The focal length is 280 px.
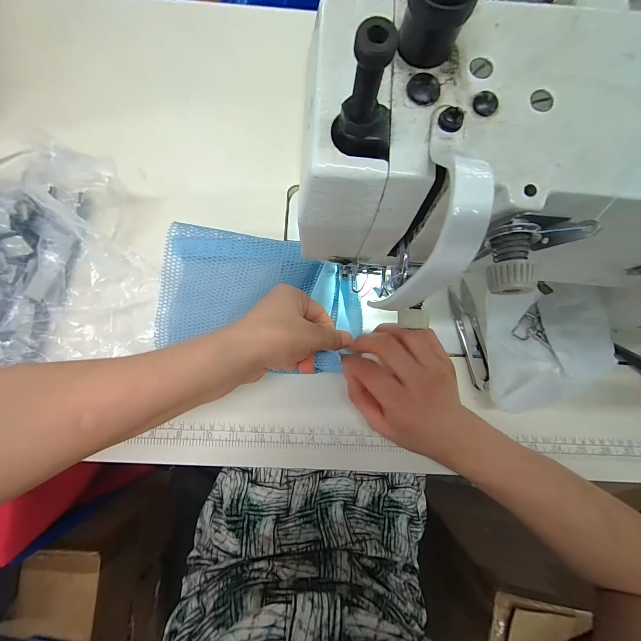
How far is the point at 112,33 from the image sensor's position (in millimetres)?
342

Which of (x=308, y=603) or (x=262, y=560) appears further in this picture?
(x=262, y=560)

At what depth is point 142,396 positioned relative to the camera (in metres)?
0.158

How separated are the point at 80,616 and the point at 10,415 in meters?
0.577

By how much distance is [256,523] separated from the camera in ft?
1.293

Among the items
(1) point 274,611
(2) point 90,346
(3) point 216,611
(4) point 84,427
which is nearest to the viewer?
(4) point 84,427

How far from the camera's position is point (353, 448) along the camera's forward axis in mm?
290

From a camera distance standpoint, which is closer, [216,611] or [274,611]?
[274,611]

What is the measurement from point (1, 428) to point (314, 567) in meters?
0.387

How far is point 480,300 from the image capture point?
0.300m

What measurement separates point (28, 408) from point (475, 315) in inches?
13.88

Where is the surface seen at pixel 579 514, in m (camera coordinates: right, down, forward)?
(0.221, 0.166, 0.242)

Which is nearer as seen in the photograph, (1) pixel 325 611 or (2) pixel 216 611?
(1) pixel 325 611

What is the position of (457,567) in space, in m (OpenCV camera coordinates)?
(0.291, 0.526, 0.600)

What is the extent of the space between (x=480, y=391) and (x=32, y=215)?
481 millimetres

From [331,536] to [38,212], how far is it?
1.711 feet

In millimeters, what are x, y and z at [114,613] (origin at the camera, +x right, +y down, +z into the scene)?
(-381, 541, 521)

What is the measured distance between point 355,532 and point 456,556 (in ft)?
1.183

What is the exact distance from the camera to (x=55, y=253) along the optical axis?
286 millimetres

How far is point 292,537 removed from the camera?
0.393 metres

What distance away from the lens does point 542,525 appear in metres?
0.260

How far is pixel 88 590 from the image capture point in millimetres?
452

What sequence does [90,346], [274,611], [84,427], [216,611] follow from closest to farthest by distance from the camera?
[84,427]
[274,611]
[90,346]
[216,611]
